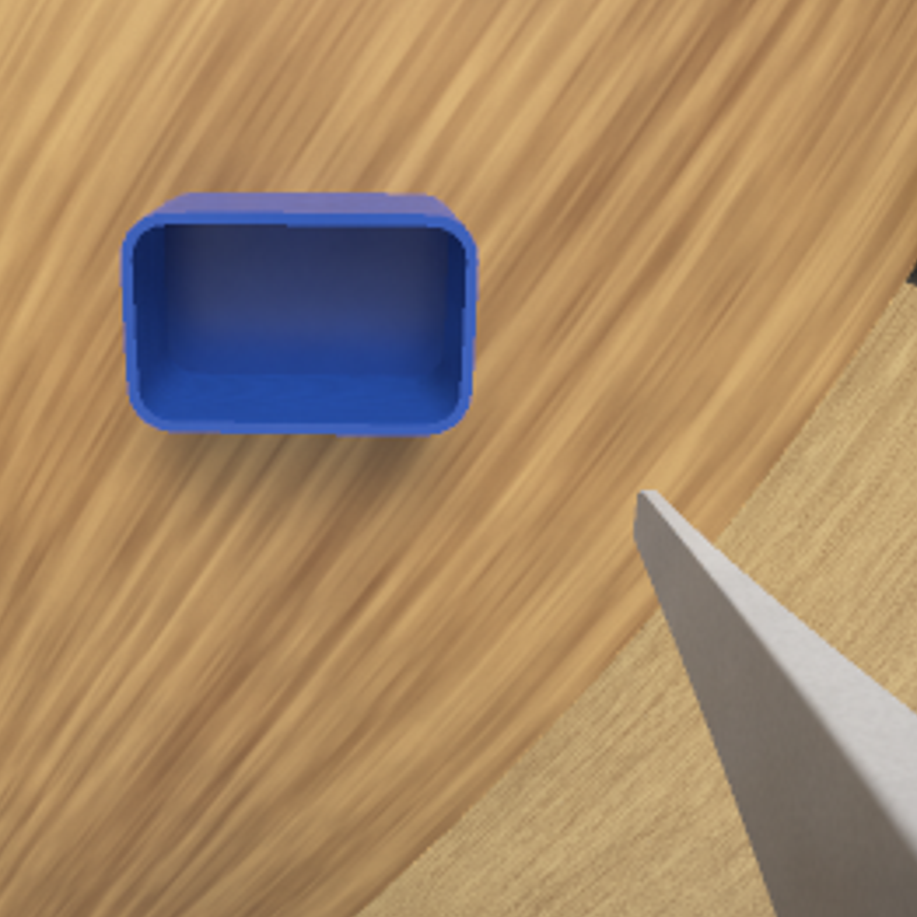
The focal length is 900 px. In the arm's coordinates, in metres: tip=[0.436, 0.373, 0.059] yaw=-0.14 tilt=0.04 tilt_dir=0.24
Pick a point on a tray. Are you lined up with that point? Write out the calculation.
Tray: at (299, 313)
Spot straight below the gripper: (326, 275)
Error right in the picture ≈ -0.009 m
Error up in the picture ≈ -0.011 m
Picture right, in the arm's axes = (cos(yaw), sin(yaw)) = (cos(-0.14), sin(-0.14)) = (0.990, -0.140)
Picture up, in the arm's axes = (-sin(yaw), cos(yaw)) = (0.140, 0.990)
Move = error right × picture right + error up × picture up = -0.009 × (0.990, -0.140) + (-0.011) × (0.140, 0.990) = (-0.010, -0.010) m
Target = tip + move = (0.436, 0.373) + (-0.010, -0.010) = (0.426, 0.363) m
Distance to move = √((-0.010)² + (-0.010)²) = 0.014 m
Lined up (within 0.02 m)? 0.014 < 0.02, so yes
